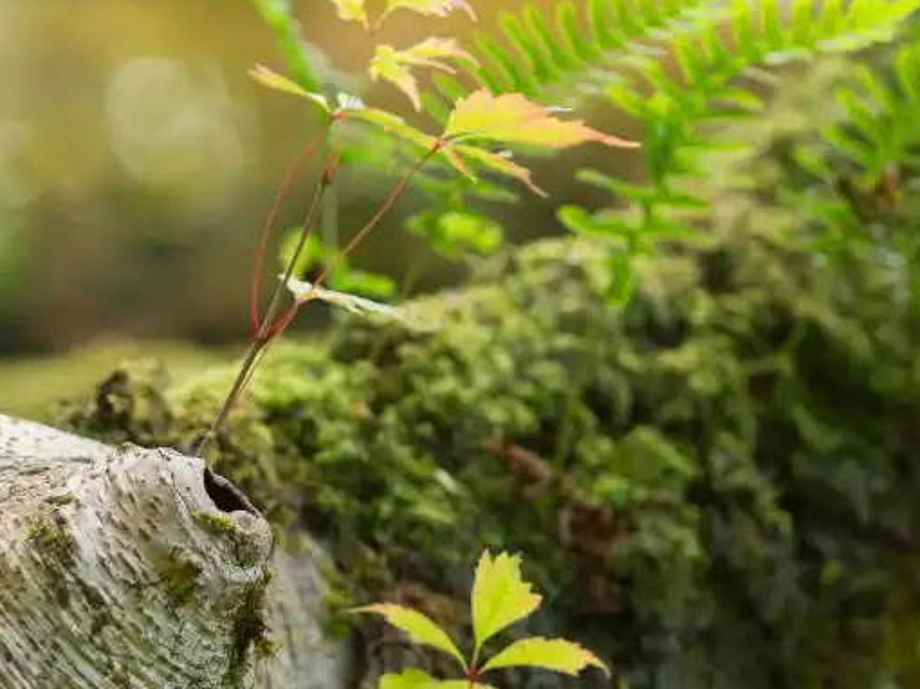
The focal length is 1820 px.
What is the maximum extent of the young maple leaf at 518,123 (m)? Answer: 0.047 metres
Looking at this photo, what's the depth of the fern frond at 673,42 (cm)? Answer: 56.9 centimetres
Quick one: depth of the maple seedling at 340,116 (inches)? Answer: 17.5 inches
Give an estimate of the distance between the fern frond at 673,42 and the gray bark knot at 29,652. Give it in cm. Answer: 28.0 centimetres
